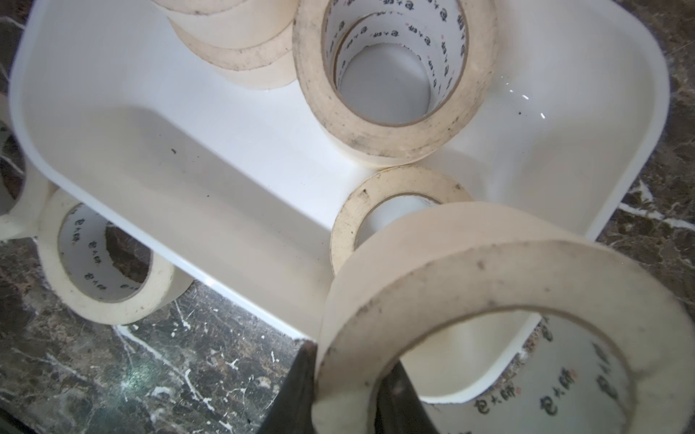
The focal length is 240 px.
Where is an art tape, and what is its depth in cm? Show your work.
Position in the image: (447, 30)
Edge pixels: (299, 83), (489, 83)
Size in the image = 489 - 299 = 190 px
Real size ≈ 10.4 cm
Depth = focal length * real size / size in the image = 240 * 10.4 / 190 = 13.1 cm
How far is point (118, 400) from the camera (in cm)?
25.0
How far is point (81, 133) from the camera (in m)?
0.176
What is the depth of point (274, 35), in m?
0.167
